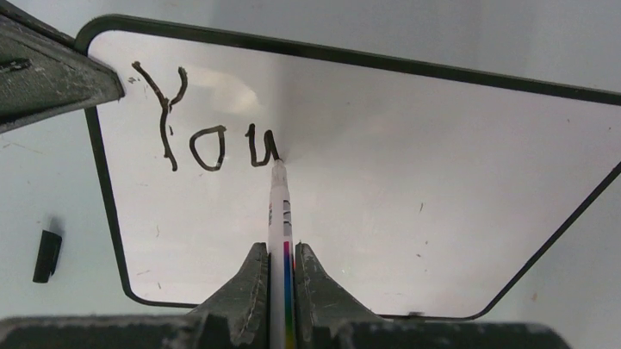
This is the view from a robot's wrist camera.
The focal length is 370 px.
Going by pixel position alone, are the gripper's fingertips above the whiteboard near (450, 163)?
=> no
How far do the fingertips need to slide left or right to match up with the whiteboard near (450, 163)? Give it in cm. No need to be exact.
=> 9 right
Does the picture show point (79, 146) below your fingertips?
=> no
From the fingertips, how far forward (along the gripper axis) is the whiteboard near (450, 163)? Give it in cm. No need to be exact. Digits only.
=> 7
